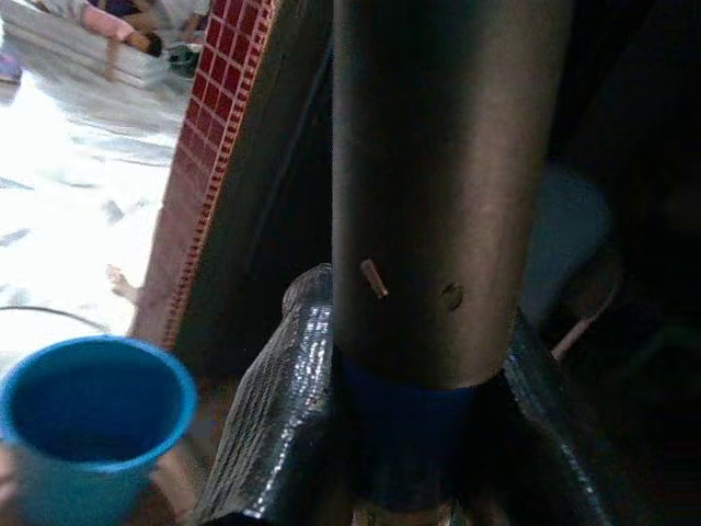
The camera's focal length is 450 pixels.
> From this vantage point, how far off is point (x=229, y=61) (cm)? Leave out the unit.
76.9
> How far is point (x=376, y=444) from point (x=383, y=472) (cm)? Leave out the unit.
0.5
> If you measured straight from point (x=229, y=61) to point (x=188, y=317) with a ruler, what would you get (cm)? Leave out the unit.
52.7
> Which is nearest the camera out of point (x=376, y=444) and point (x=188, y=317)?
point (x=376, y=444)
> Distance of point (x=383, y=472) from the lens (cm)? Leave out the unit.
6.4
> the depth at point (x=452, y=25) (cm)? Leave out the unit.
6.1
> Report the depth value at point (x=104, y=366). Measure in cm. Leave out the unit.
82.9
